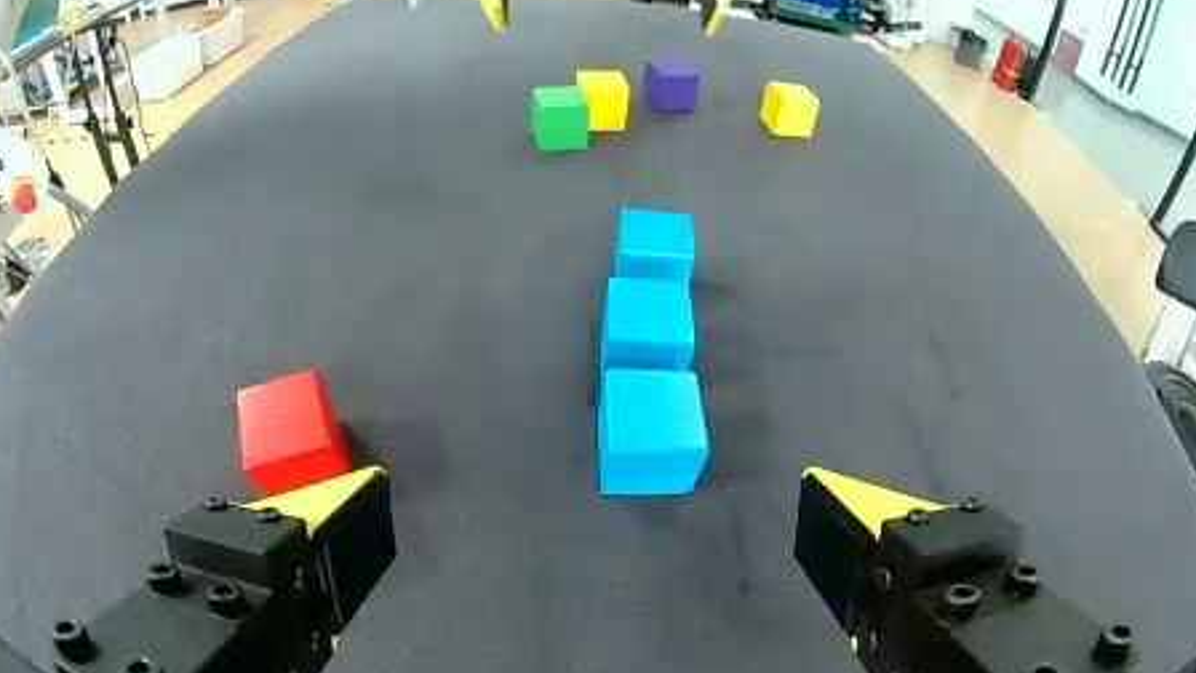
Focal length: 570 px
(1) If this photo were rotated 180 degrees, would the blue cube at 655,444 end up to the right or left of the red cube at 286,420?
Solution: left
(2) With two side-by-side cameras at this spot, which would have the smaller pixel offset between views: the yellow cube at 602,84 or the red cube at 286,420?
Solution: the yellow cube
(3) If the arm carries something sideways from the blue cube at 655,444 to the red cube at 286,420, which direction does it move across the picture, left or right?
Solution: left
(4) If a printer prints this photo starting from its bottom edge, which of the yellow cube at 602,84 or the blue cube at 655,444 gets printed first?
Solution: the blue cube
